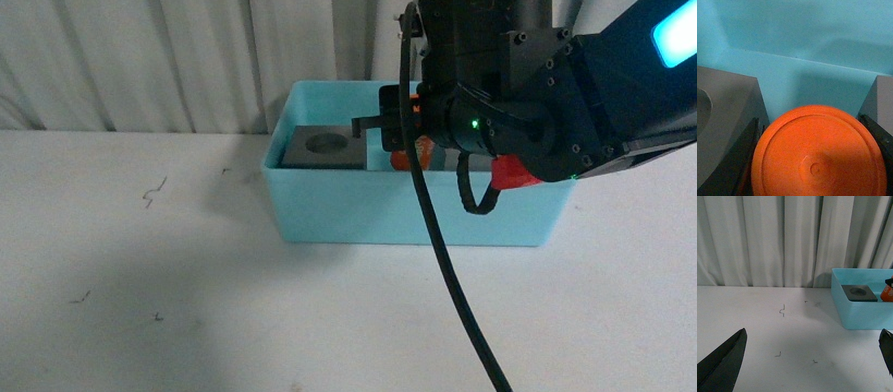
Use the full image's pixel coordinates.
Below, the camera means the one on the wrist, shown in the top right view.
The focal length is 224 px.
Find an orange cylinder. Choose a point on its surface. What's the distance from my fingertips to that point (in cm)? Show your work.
Where the fingertips would meet: at (799, 120), depth ≈ 10.0 cm
Orange cylinder: at (818, 155), depth ≈ 8.0 cm
Forward = object depth - fingertip depth = 8.0 - 10.0 = -2.0 cm
Right of the fingertips ≈ 0.5 cm
Down from the fingertips ≈ 0.8 cm
Total distance = sqrt(forward^2 + right^2 + down^2) = sqrt((-2.0)^2 + 0.5^2 + 0.8^2) = 2.2 cm
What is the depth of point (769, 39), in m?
0.282
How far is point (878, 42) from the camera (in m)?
0.239
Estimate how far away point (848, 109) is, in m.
0.245
